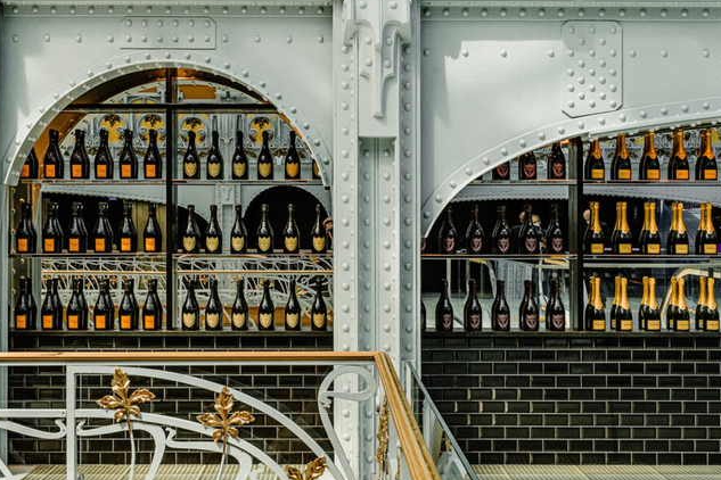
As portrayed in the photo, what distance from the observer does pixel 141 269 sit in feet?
19.4

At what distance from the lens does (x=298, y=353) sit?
10.5ft

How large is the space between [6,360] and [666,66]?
4.01m

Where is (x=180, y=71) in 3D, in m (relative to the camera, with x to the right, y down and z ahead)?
(-1.13, -1.06, 5.90)

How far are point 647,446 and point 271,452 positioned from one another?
7.41 feet

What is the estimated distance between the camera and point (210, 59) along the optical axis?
5319 mm

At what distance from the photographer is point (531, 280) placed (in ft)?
20.3

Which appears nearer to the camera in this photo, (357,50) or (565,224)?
(357,50)

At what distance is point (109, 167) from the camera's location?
6.11 m

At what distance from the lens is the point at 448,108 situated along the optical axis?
18.0ft

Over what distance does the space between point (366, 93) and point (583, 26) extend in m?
1.34

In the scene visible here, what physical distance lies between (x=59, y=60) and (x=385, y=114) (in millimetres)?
1876

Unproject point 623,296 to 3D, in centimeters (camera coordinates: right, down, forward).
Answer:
(163, 35, 619)

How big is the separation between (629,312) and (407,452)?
13.8 ft

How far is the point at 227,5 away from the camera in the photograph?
5.26 meters

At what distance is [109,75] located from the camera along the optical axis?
17.4 feet

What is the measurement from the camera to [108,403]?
10.3 ft

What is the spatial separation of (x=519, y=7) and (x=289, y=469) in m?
3.27

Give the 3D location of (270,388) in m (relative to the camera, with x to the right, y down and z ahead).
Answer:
(-0.56, 0.91, 5.86)

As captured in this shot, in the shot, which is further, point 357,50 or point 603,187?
point 603,187

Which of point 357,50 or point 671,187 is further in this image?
point 671,187
